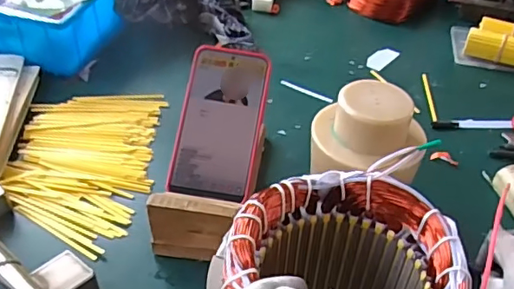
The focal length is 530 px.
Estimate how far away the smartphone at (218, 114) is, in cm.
54.6
